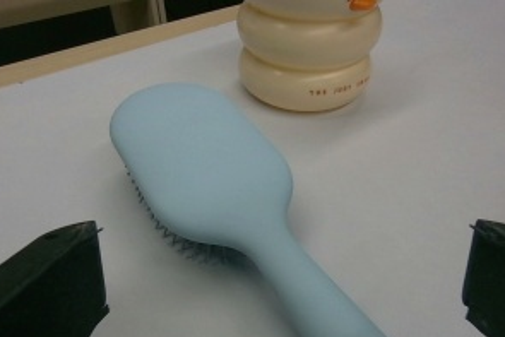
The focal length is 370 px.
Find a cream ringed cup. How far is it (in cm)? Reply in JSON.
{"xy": [310, 52], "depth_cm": 23.7}
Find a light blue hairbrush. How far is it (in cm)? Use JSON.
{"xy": [207, 161], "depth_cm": 17.7}
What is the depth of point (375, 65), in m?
0.342
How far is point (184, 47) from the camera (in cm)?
36.8
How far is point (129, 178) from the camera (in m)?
0.227
